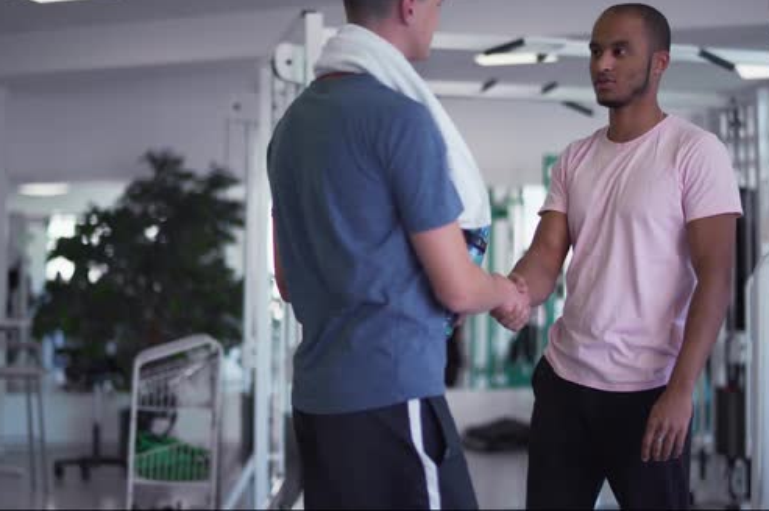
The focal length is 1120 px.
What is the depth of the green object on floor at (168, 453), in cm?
465.2
